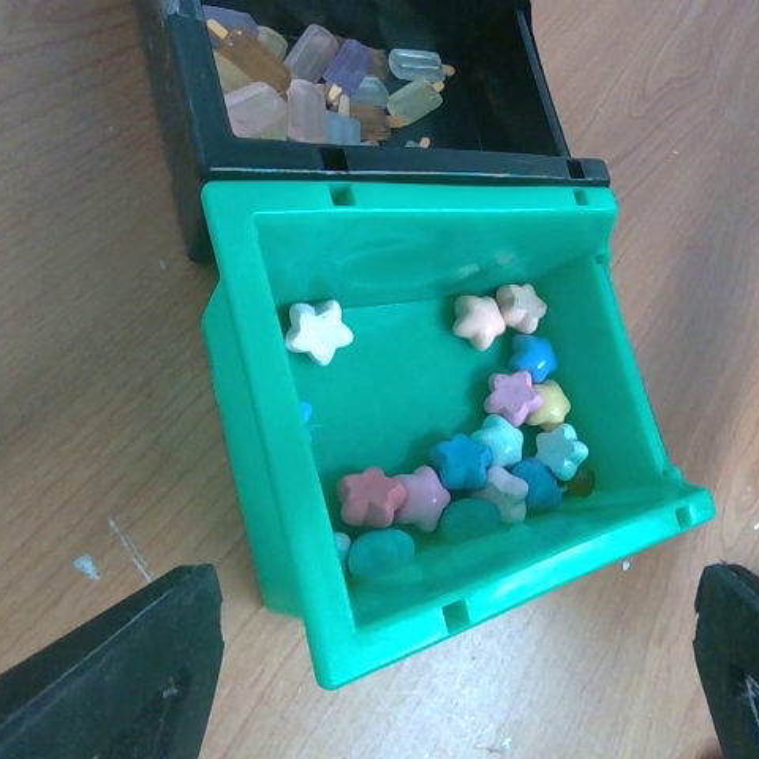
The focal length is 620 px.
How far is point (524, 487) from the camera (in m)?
0.24
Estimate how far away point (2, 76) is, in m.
0.20
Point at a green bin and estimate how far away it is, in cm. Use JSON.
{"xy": [392, 252], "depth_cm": 19.9}
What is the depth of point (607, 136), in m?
0.36
